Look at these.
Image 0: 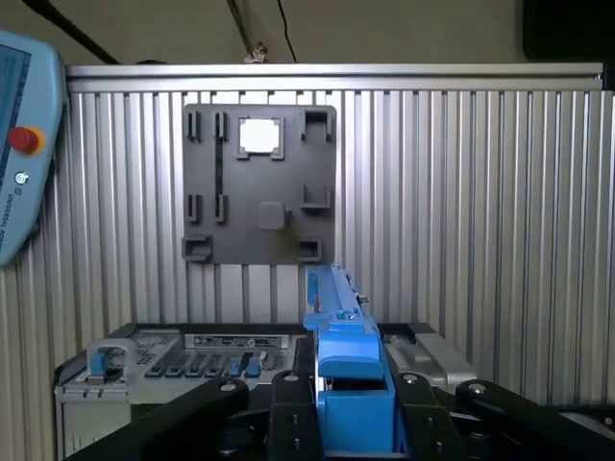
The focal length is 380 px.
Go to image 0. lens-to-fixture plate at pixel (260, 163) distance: 20.3 inches
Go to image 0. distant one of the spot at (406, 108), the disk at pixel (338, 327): The spot at (406, 108)
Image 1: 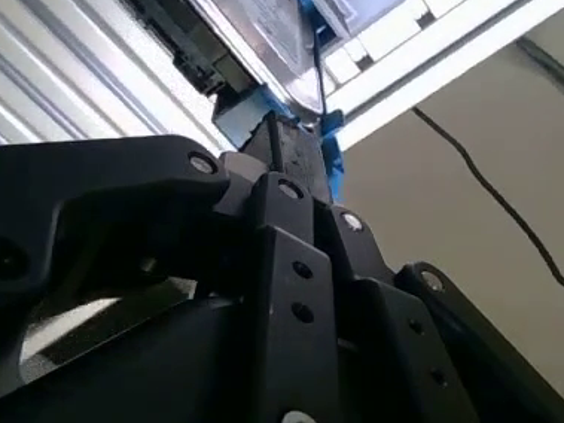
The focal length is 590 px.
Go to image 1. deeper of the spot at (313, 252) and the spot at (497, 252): The spot at (497, 252)
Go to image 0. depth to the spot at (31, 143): 18.6 inches
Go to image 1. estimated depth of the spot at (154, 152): 4.2 inches
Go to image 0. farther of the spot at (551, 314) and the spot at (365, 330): The spot at (551, 314)
